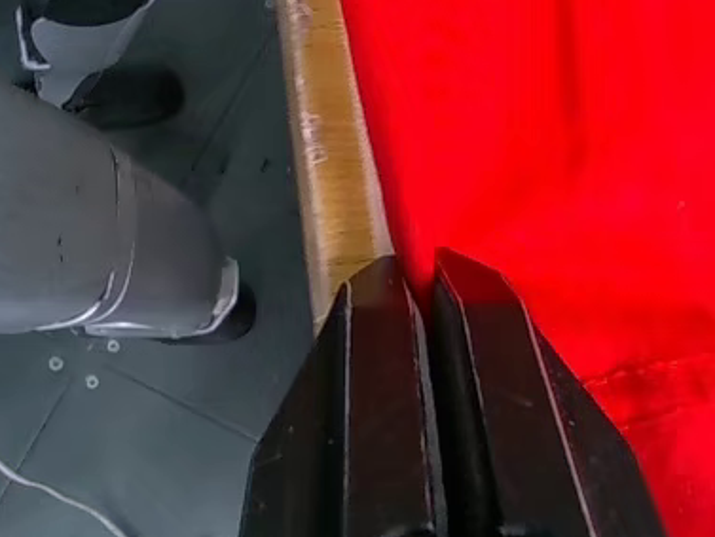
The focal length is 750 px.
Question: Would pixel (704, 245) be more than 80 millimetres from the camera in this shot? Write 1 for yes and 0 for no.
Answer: 1

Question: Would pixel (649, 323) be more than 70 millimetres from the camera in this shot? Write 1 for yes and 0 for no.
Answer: 1

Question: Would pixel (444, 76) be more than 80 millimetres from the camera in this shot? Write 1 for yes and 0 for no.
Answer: 1

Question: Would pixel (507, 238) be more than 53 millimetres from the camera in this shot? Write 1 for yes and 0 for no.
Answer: 1

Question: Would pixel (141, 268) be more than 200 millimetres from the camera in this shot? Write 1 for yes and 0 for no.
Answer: 1

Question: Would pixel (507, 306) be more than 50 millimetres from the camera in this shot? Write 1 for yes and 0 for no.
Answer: 1

